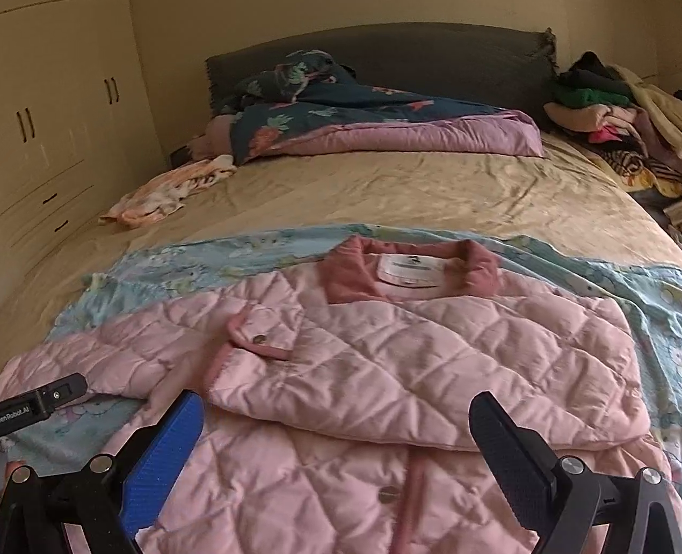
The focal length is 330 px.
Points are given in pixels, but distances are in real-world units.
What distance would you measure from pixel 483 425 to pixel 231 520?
0.680ft

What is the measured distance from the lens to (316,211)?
713mm

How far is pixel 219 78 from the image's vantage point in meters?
1.769

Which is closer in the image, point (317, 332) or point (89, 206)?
point (317, 332)

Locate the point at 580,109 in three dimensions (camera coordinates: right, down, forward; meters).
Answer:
(1.131, -0.827, 1.109)

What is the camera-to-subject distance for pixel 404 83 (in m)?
1.578

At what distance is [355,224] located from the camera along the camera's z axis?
0.578m

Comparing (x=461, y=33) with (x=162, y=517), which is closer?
(x=162, y=517)

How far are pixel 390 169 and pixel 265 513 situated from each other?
3.008ft

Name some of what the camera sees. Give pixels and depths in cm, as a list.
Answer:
- bed (392, 187): 78.7 cm

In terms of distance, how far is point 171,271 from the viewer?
0.559m

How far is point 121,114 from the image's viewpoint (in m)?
1.883

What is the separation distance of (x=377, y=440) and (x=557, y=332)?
21.2cm

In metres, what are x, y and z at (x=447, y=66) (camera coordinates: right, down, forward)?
(0.579, -1.167, 1.471)

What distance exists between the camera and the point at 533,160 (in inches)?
36.96

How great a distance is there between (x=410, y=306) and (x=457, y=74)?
1.711 m

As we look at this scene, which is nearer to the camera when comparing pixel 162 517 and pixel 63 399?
pixel 63 399

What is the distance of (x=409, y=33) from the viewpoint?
1.430 m
